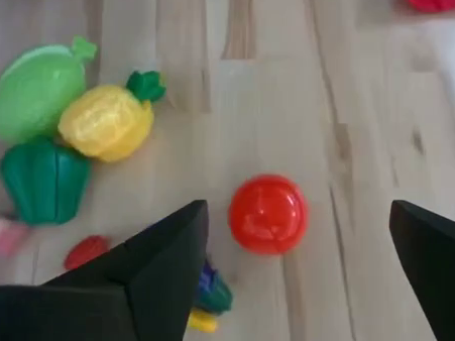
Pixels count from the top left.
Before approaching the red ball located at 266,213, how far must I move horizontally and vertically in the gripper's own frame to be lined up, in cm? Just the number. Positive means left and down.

[+1.7, +5.0]

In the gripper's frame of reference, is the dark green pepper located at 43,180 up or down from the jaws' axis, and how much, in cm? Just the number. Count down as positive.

+2.5

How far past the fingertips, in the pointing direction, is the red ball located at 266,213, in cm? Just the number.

8.7

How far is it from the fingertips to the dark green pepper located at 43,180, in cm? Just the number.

17.3

